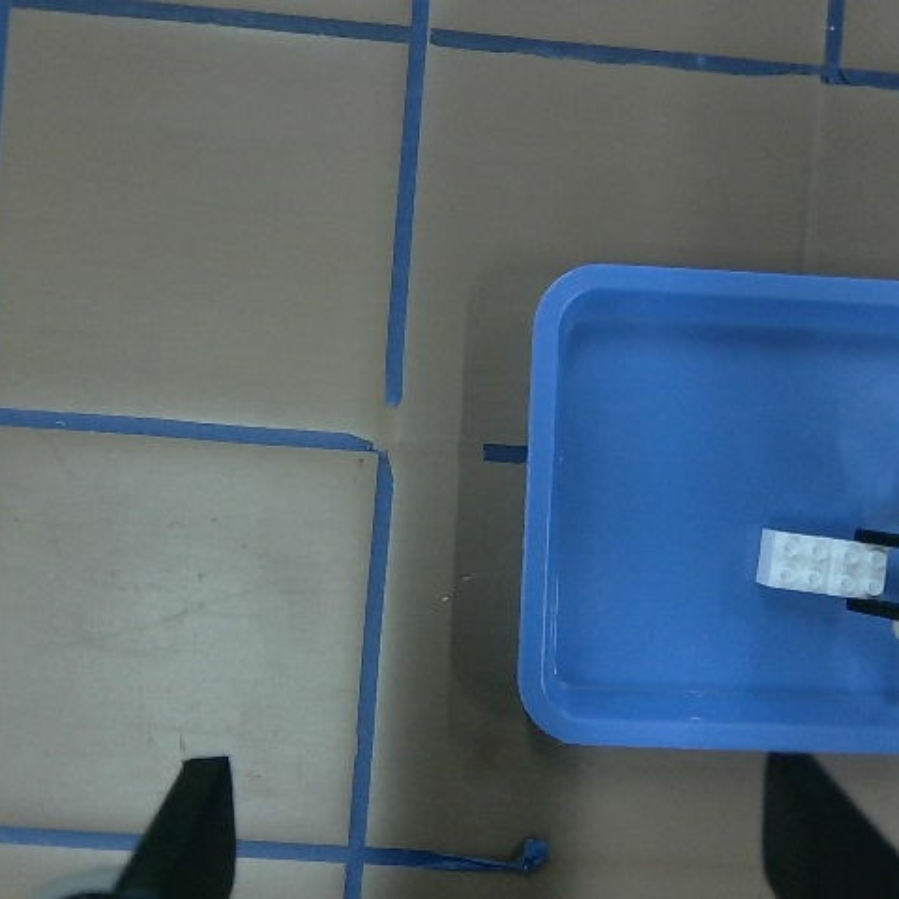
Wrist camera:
From the blue tray at pixel 712,407 to the white block at pixel 828,566: what is the 3D move in camera-relative left/right, up/down and forward/back?
Answer: Right: 2.4 inches, then down: 3.6 inches, then back: 0.7 inches.
Is the white block at pixel 828,566 too big across to fit between gripper fingers set to 0.49 inches? Reply YES or NO.
Answer: YES.
